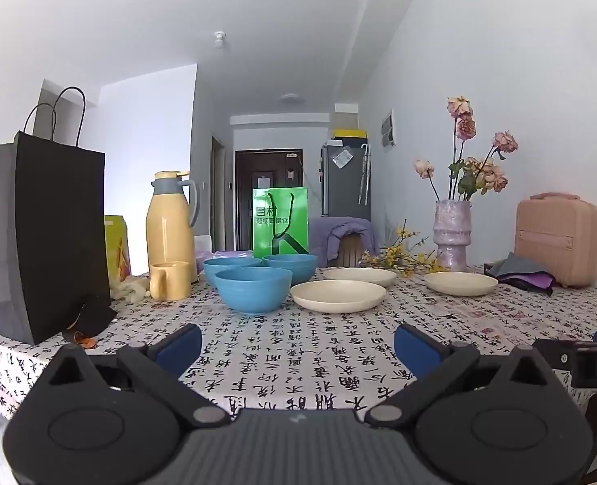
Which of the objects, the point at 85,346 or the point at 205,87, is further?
the point at 205,87

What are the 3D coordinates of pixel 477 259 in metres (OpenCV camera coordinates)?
(0.888, 0.078, 1.318)

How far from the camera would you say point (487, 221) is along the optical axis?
1.231 metres

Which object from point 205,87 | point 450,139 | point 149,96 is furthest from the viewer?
point 205,87

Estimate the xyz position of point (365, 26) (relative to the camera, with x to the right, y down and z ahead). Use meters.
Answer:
(0.602, -1.951, 2.167)

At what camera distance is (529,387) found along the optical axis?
0.055m

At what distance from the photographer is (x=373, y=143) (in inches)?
128.88

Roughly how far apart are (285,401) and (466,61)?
171.2cm

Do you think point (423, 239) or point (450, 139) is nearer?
point (450, 139)

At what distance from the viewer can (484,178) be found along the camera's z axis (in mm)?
825

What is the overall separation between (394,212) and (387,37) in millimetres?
1725

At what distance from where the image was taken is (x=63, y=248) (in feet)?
1.355

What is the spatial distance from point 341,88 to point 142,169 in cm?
267.6

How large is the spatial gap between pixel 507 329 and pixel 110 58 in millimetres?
3850

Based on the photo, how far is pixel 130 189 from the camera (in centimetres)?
302.6

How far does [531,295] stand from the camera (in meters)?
0.572

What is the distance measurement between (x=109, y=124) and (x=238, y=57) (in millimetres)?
1744

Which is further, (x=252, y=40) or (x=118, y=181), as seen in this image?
(x=118, y=181)

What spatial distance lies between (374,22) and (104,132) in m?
3.221

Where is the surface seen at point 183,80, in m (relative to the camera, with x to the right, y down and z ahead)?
(-1.320, -1.883, 2.957)

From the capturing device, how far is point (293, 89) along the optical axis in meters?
3.859

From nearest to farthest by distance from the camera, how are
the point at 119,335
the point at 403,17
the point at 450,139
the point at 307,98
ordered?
the point at 119,335 < the point at 450,139 < the point at 403,17 < the point at 307,98

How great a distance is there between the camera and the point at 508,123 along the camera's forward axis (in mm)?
980
